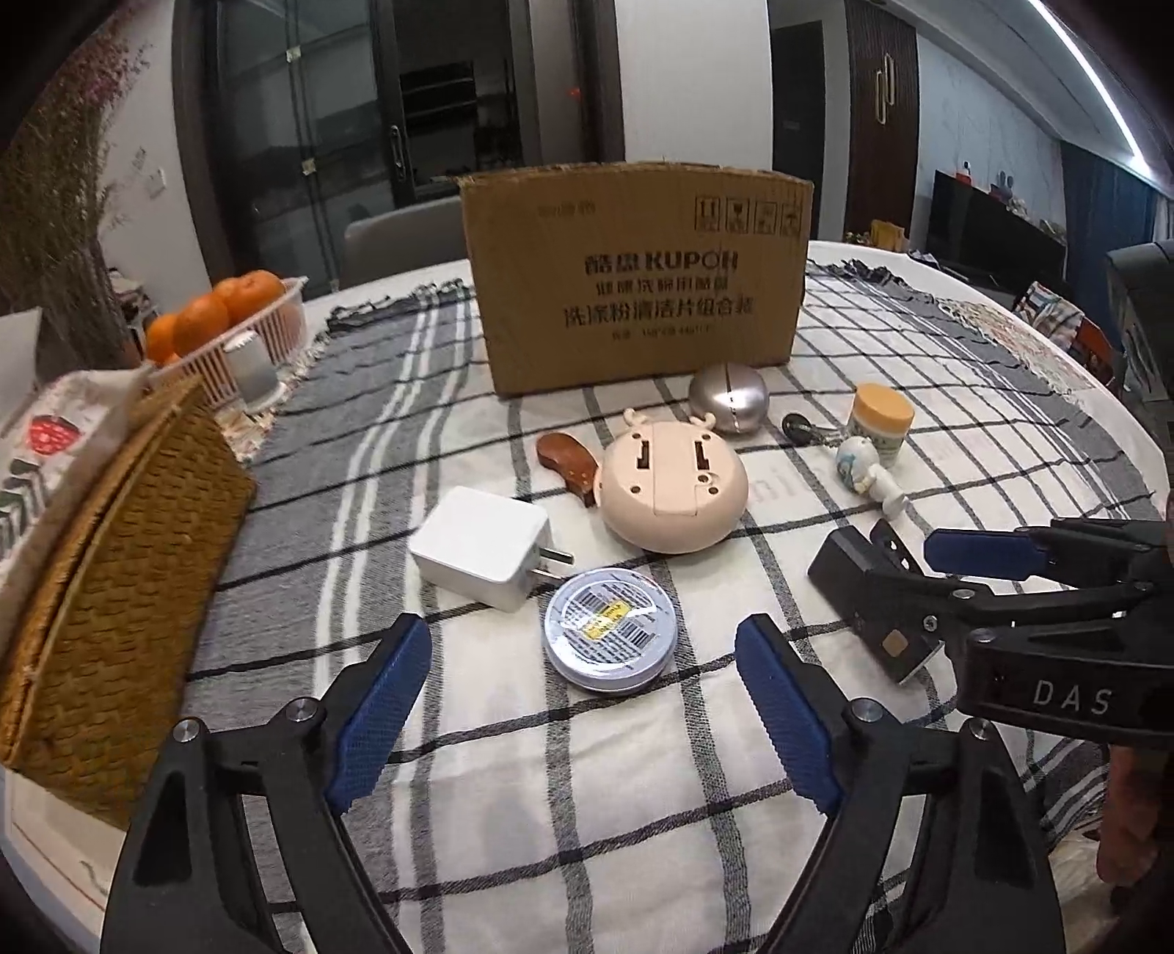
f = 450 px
Claim one says the cardboard box at (x=635, y=276) is the smaller object; claim two says the beige deer-shaped gadget is the smaller object. Which is right, claim one or claim two?
claim two
A case fits the beige deer-shaped gadget snugly. Would there be room to spare if the cardboard box at (x=635, y=276) were put in it instead?
no
In a mirror-image copy of this picture, where would the white charger be relative to the beige deer-shaped gadget: right or left?
right
